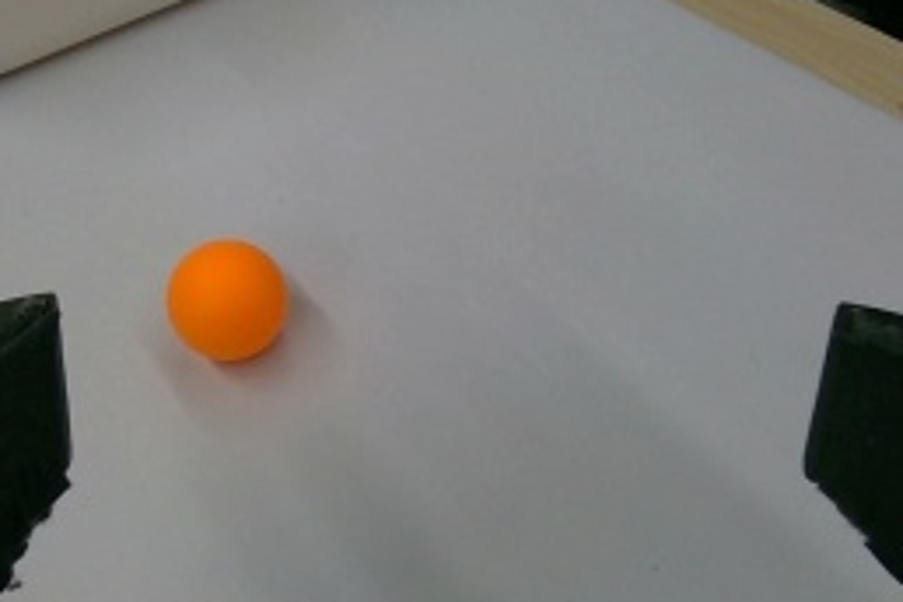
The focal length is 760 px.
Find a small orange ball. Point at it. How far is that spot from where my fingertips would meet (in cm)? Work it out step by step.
Where the fingertips would meet: pixel (418, 320), depth ≈ 11.2 cm
Small orange ball: pixel (229, 288), depth ≈ 23.9 cm
Ahead = object depth - fingertip depth = 23.9 - 11.2 = 12.7 cm
Right of the fingertips ≈ -4.9 cm
Down from the fingertips ≈ -0.1 cm
Distance = sqrt(ahead^2 + right^2 + down^2) = sqrt(12.7^2 + (-4.9)^2 + (-0.1)^2) = 13.6 cm
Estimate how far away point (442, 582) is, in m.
0.21
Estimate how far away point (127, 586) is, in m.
0.21
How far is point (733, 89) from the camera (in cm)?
34.5
